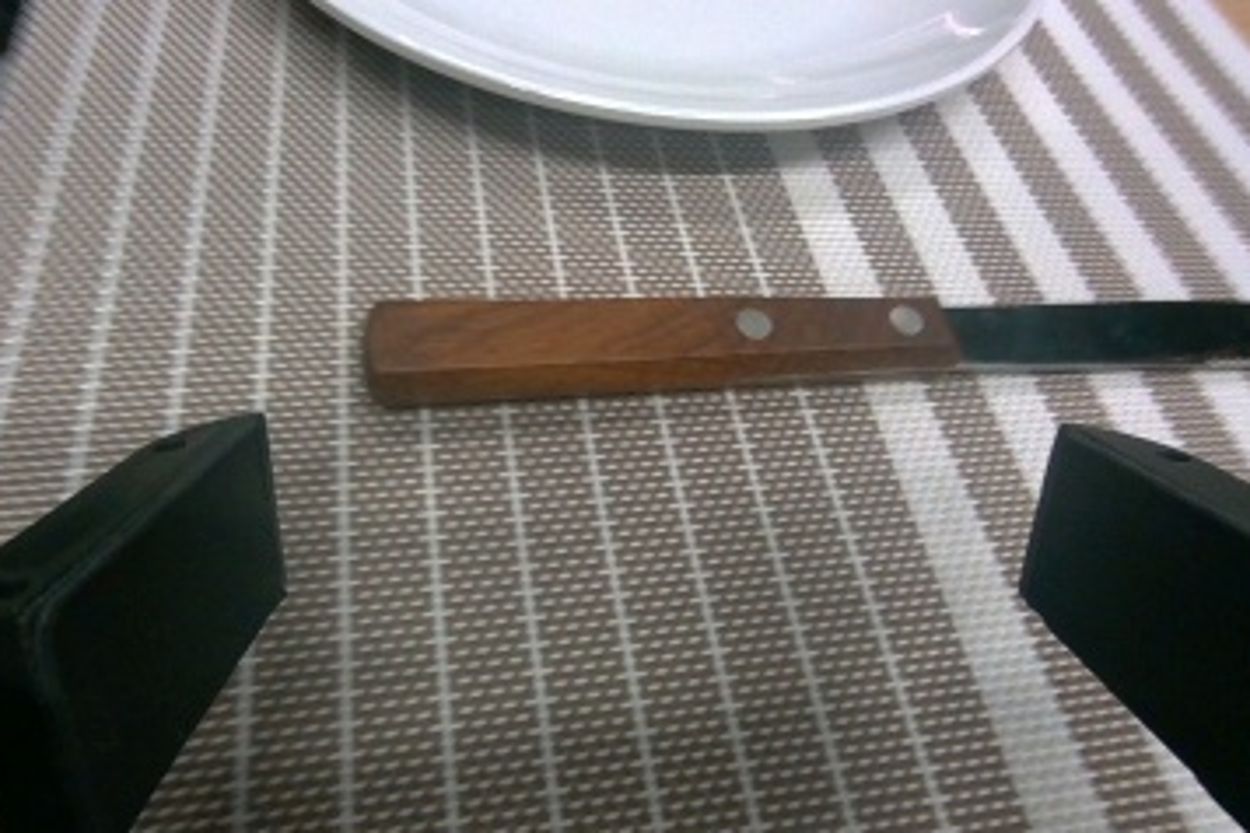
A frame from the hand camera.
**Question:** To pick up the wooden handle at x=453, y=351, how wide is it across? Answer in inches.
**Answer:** Maybe 0.6 in.

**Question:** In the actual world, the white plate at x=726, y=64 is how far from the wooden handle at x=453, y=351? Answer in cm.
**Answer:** ~10.2 cm

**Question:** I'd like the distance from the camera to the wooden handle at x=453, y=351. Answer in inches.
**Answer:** About 4.7 in.

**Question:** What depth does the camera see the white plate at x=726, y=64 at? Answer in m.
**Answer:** Estimated at 0.172 m.

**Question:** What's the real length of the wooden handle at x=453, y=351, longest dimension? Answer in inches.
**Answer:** I'd say 4.0 in.

